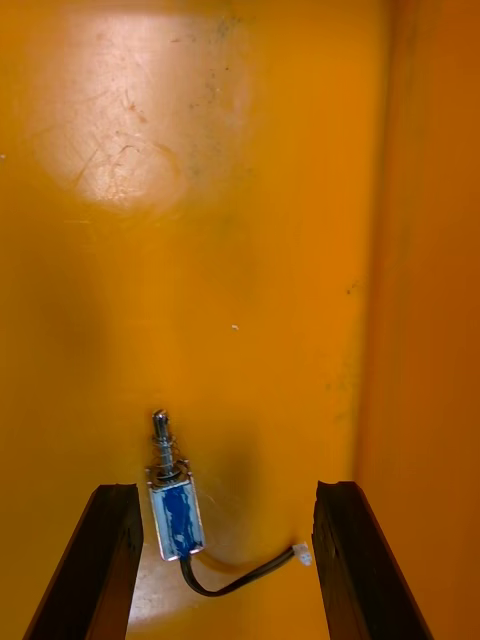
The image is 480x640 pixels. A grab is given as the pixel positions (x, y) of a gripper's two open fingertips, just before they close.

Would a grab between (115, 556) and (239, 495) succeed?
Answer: Yes

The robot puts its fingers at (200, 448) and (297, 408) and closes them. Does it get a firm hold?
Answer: No

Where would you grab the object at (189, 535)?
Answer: [[127, 547], [227, 498]]

